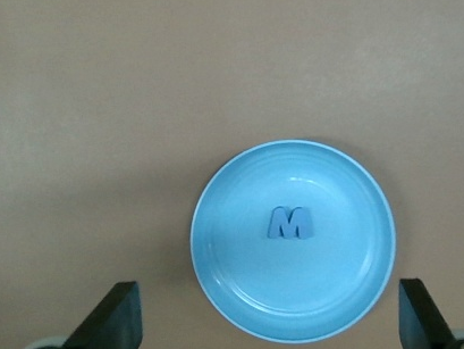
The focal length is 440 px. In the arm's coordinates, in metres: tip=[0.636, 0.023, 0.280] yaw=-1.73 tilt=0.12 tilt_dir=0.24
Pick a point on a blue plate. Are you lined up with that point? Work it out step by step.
Blue plate: at (293, 242)
Where the gripper would land: (299, 184)
Offset right in the image ≈ -0.008 m
Offset up in the image ≈ -0.059 m
Image right, in the arm's axes = (cos(yaw), sin(yaw)) = (cos(-1.73), sin(-1.73)) = (-0.159, -0.987)
Image up, in the arm's axes = (-sin(yaw), cos(yaw)) = (0.987, -0.159)
Move = offset right × image right + offset up × image up = -0.008 × (-0.159, -0.987) + (-0.059) × (0.987, -0.159) = (-0.057, 0.017) m
New position = tip + move = (0.636, 0.023) + (-0.057, 0.017) = (0.579, 0.040) m
Length of the move = √((-0.057)² + 0.017²) = 0.059 m
Lined up (within 0.02 m)? 0.059 ≥ 0.02, so no
